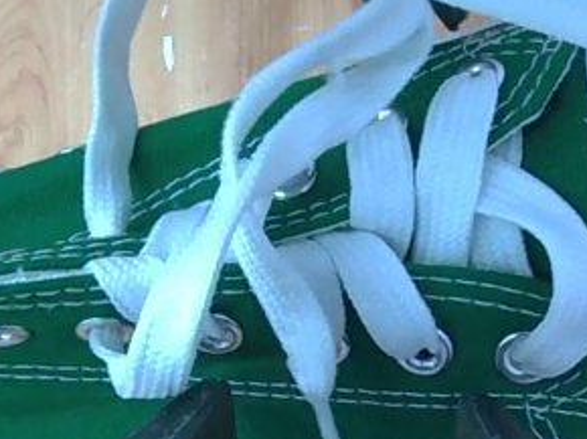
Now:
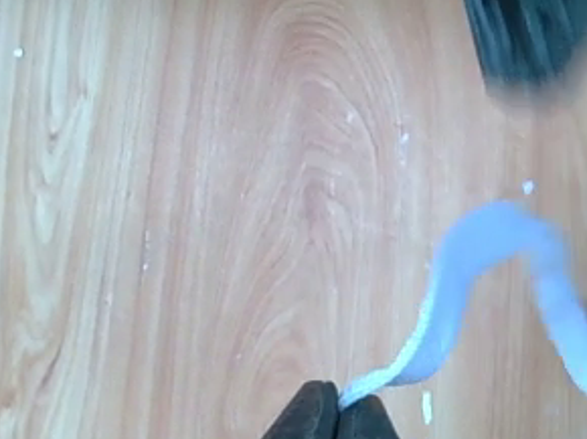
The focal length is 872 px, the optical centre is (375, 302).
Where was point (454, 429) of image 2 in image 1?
[198, 69]
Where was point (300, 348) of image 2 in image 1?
[33, 11]
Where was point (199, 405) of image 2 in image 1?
out of view
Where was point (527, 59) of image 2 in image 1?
moved
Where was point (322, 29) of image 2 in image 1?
out of view
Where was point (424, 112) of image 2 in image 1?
out of view
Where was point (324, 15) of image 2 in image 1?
out of view
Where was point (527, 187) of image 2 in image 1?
out of view
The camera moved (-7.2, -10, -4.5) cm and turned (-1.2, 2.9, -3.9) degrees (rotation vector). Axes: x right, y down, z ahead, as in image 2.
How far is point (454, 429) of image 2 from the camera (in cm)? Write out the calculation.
Match in image 1: (198, 69)
Lens distortion: small
With the camera's turn undone = (198, 69) rotated by (1.2, -2.9, 3.9) degrees = (168, 33)
Shift in y = 33 - 429 = -396 px
Pixels from centre = 33 - 302 = -269 px
Depth = (focal length × move down - pixels from centre × move ahead) / shift = (872 × (-10) - (-269) × (-4.5)) / (-396) = (-8720 - 1210.5) / (-396) = -9930.5 / (-396) = 25.1 cm
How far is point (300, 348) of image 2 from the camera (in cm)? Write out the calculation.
Match in image 1: (33, 11)
Lens distortion: small
With the camera's turn undone = (33, 11) rotated by (1.2, -2.9, 3.9) degrees = (0, -41)
Shift in y = -41 - 348 = -389 px
Pixels from centre = -41 - 302 = -343 px
Depth = (focal length × move down - pixels from centre × move ahead) / shift = (872 × (-10) - (-343) × (-4.5)) / (-389) = (-8720 - 1543.5) / (-389) = -10263.5 / (-389) = 26.4 cm
